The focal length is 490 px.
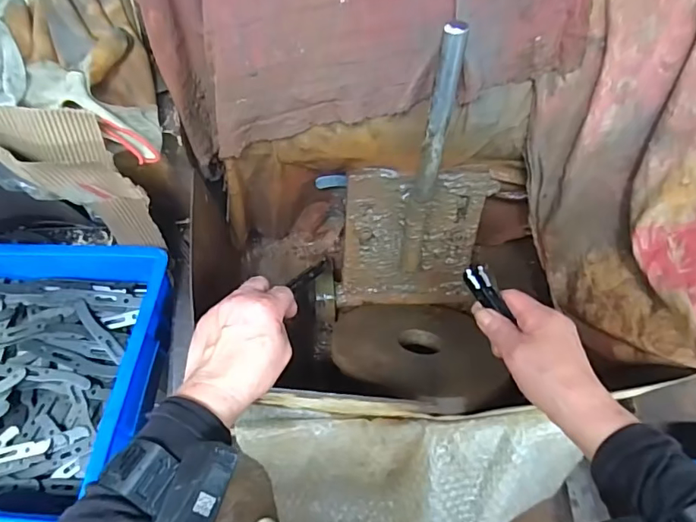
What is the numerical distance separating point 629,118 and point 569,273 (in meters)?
0.184

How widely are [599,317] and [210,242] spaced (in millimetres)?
423

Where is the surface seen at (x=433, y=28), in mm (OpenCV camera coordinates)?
(69, -190, 410)

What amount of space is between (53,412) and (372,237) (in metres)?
0.423

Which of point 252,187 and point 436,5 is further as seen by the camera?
point 252,187

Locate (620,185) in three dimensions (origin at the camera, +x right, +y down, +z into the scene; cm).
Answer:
(28.2, -7.9, 53.6)

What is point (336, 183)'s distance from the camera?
57.9 centimetres

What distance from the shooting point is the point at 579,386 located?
37.3 centimetres

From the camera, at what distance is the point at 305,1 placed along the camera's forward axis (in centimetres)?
39.1

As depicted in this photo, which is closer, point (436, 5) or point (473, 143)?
point (436, 5)

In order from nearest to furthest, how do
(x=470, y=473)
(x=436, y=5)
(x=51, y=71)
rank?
(x=436, y=5) → (x=51, y=71) → (x=470, y=473)

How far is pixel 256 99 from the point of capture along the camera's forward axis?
1.400 ft

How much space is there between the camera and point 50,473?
1.696 feet

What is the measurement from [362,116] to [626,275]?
0.330 meters

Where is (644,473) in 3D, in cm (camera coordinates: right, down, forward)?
(18.9, 13.7, 33.3)

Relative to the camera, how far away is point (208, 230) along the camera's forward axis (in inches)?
19.99

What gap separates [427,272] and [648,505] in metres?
0.327

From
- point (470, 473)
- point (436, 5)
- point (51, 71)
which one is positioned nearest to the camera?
point (436, 5)

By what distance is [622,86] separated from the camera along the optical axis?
45.5 centimetres

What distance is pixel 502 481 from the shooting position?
538 millimetres

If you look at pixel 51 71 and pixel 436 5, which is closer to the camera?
pixel 436 5

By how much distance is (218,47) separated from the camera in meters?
0.403

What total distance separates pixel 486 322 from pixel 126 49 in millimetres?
421
